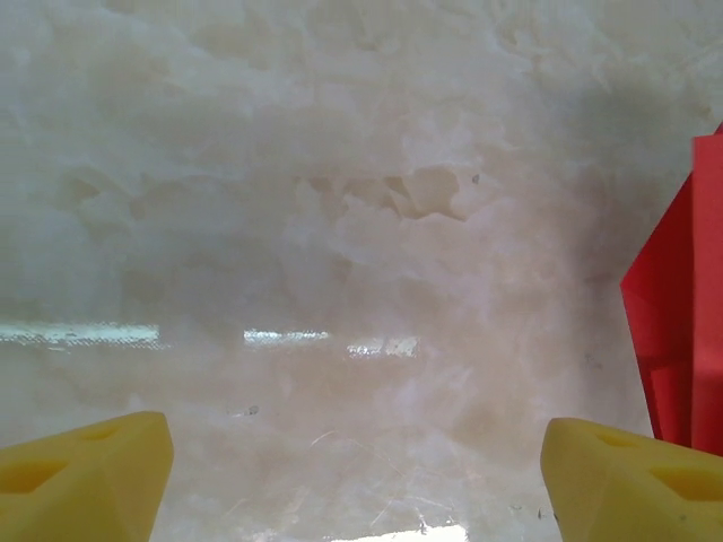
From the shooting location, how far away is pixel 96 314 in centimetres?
16.9

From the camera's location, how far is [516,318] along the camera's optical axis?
22.7 cm

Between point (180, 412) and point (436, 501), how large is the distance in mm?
121

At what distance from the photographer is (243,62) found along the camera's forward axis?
0.20 metres

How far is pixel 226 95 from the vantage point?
0.19m

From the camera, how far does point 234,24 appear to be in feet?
0.65

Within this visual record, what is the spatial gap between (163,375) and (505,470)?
165mm

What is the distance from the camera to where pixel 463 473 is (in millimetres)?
209

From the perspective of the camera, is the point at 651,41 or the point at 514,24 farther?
the point at 651,41

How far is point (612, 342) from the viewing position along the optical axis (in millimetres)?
245

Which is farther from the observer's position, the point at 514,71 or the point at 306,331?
the point at 514,71

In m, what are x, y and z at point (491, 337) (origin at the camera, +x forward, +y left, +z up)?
(0.221, -0.069, -0.031)

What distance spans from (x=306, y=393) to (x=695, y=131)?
0.974 ft

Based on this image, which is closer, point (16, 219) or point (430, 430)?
point (16, 219)

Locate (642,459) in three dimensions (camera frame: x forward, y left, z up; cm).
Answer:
(7.1, -4.6, -3.0)

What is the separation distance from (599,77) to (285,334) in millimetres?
239

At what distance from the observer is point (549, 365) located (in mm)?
230

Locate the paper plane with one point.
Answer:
(678,322)
